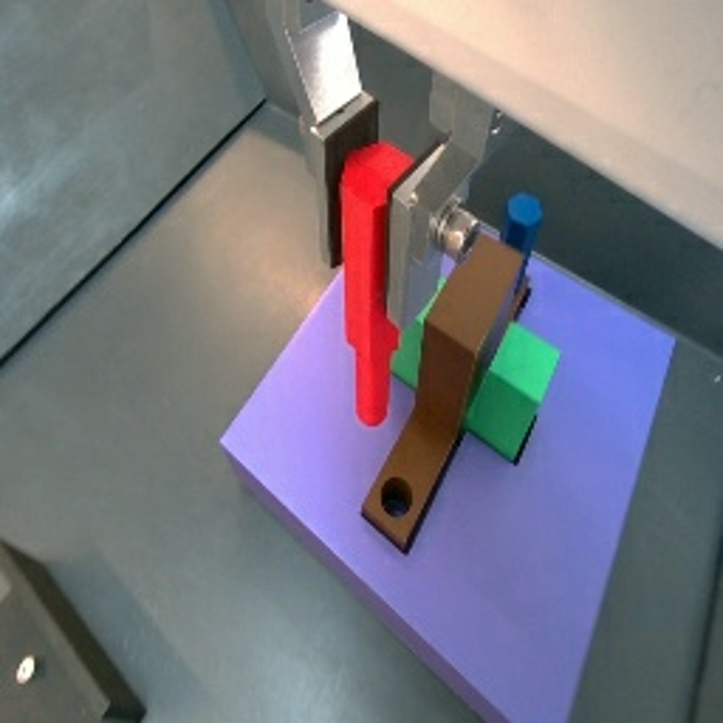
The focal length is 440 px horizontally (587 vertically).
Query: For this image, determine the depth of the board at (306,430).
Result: 293 millimeters
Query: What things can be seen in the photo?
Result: Gripper, red peg, brown bracket, green block, blue peg, purple base
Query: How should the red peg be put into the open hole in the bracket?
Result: Keep it upright, line its narrow end up with the hole, and lower it gently.
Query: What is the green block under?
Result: The brown bracket
